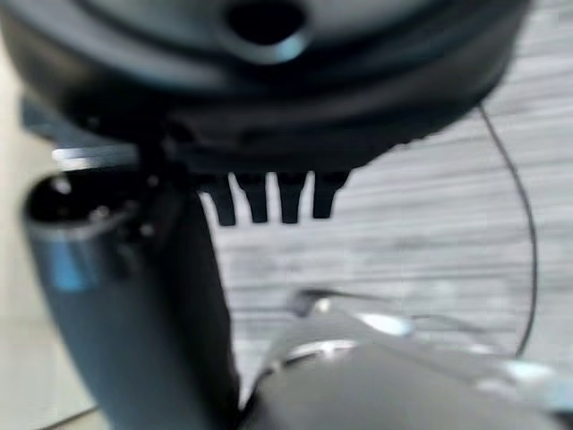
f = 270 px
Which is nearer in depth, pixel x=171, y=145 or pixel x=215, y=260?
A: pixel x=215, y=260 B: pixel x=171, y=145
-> B
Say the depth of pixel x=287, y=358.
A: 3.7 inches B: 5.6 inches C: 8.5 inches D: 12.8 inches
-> B
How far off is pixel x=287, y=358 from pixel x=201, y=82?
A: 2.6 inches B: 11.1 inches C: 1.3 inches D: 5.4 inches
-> D
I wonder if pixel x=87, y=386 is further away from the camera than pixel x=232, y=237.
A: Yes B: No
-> B
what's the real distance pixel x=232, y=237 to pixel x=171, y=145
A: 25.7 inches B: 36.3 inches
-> A
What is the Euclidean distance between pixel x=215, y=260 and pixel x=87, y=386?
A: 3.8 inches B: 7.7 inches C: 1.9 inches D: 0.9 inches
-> C
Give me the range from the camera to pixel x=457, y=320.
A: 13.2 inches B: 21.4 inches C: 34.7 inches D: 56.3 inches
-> B
